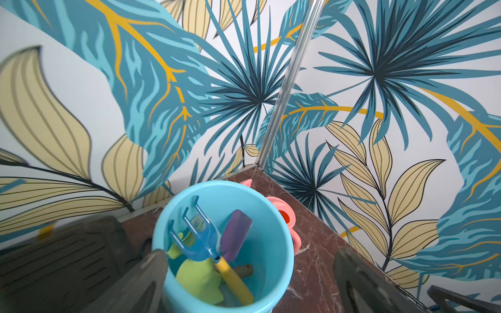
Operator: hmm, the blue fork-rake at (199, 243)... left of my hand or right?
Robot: Left.
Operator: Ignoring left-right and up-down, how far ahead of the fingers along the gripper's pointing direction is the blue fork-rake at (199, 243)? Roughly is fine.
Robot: 14 centimetres.
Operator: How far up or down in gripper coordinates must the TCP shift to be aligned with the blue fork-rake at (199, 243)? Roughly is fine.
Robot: Down: 17 centimetres.
